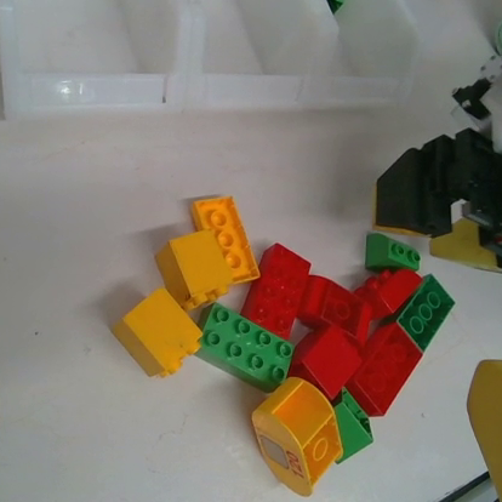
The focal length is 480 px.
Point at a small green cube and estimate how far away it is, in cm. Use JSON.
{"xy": [384, 254], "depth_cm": 37.7}
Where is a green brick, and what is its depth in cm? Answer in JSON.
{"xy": [237, 344], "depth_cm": 29.5}
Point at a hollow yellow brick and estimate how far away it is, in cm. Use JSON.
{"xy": [158, 332], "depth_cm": 27.0}
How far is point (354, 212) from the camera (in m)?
0.414
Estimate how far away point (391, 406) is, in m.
0.349
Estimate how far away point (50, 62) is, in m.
0.348
